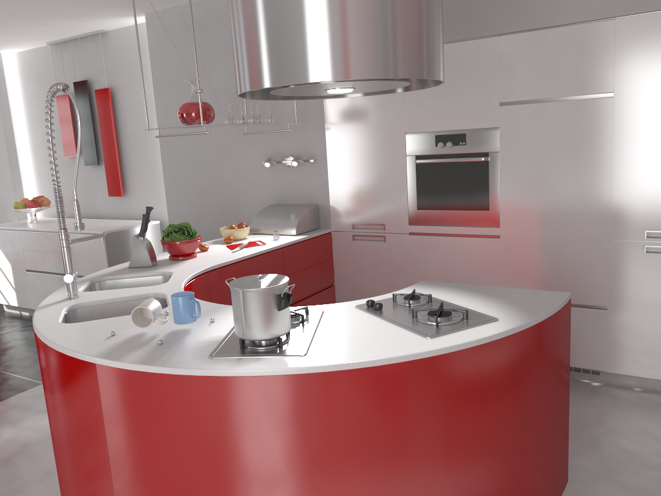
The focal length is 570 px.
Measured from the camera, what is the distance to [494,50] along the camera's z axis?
3.29 m

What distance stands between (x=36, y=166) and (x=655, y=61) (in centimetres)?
580

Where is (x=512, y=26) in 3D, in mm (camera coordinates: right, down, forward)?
(1021, -1242, 3216)

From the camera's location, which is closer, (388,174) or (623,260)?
(623,260)

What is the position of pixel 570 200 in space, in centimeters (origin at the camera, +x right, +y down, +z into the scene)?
(135, -27, 323)

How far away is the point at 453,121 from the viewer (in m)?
3.49

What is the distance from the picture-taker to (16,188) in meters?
6.13

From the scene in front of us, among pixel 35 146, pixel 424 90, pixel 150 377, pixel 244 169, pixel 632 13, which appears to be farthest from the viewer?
pixel 35 146

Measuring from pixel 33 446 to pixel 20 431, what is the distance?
0.24 meters

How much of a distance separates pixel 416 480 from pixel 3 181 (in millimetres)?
5987

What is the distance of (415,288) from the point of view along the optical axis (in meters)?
2.36

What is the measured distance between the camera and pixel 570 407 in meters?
3.10

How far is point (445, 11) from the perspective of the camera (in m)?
3.39

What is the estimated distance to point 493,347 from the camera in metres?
1.78

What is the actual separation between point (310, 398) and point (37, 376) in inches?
124

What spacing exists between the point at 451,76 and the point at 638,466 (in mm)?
2287

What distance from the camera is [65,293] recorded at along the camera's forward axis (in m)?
2.65

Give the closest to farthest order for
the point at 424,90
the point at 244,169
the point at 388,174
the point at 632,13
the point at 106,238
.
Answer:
the point at 632,13 → the point at 424,90 → the point at 388,174 → the point at 244,169 → the point at 106,238

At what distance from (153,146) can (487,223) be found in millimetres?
3141

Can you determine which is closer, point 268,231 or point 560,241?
point 560,241

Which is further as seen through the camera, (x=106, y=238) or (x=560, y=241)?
(x=106, y=238)

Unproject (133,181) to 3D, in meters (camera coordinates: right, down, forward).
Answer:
(-1.85, -0.62, 5.39)

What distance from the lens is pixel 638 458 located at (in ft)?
8.53
